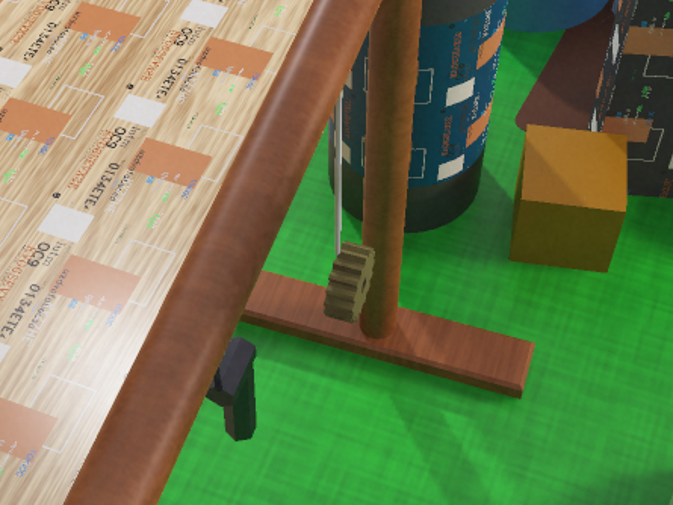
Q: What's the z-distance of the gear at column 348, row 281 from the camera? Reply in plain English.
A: Relative to the camera, the gear at column 348, row 281 sits at a depth of 453 mm.
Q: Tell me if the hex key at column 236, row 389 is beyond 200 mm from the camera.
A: yes
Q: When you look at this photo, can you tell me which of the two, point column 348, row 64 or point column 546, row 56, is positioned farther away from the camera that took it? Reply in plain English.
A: Of point column 348, row 64 and point column 546, row 56, the one with the larger depth is point column 546, row 56.
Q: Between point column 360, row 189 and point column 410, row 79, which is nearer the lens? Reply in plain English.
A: Of point column 410, row 79 and point column 360, row 189, the one in front from the camera's view is point column 410, row 79.
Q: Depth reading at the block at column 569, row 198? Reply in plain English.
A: Along the camera's viewing axis, the block at column 569, row 198 is 617 mm out.
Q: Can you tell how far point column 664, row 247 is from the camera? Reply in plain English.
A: The depth of point column 664, row 247 is 665 mm.
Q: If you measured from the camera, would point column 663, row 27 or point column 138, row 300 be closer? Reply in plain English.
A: Out of point column 663, row 27 and point column 138, row 300, closest to the camera is point column 663, row 27.
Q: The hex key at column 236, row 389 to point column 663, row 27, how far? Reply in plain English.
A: The distance from the hex key at column 236, row 389 to point column 663, row 27 is 343 mm.
